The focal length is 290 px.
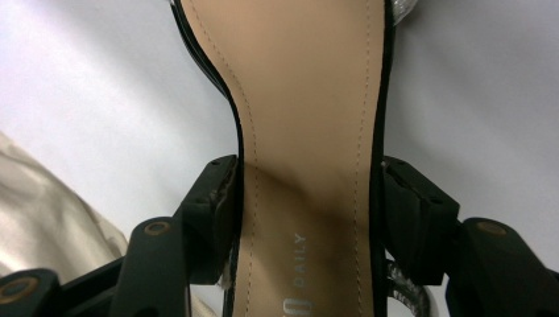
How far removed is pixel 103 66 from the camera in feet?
0.445

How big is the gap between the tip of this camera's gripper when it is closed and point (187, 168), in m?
0.063

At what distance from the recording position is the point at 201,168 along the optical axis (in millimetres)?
143

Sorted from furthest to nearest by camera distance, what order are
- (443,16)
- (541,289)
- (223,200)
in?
(443,16), (223,200), (541,289)

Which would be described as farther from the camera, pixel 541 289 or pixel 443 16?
pixel 443 16

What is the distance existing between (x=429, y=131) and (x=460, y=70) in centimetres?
2.7

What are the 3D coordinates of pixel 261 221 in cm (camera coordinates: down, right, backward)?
(1.9, -0.5, -8.7)

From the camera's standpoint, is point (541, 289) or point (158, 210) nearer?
point (541, 289)

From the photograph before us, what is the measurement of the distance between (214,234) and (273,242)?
2.1 centimetres

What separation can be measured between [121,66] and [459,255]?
0.492 feet

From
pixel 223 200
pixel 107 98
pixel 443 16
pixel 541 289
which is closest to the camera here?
pixel 541 289

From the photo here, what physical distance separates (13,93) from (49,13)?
4.5 cm

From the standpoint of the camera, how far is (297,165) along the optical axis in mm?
87

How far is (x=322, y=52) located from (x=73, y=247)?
0.181 meters

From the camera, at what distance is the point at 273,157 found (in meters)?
0.088

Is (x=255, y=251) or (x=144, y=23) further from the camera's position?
(x=144, y=23)

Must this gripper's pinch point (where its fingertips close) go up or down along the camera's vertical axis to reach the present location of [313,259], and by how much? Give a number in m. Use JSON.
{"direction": "down", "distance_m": 0.023}

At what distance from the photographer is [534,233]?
132 mm

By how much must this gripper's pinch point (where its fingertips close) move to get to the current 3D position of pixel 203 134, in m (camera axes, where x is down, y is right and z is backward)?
(-0.018, -0.045, -0.026)

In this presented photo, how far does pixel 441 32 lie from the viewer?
0.116 m

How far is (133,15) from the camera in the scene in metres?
0.128

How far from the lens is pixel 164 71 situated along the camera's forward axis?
133 mm

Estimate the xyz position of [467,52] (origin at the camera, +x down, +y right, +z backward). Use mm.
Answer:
(-43, 77, -116)

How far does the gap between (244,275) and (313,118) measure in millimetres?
50

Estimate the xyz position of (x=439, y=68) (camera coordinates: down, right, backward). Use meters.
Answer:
(-0.038, 0.067, -0.119)

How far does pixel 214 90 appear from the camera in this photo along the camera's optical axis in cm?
13.2

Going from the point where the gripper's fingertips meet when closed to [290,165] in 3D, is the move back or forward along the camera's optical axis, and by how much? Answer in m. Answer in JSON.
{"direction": "back", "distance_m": 0.025}
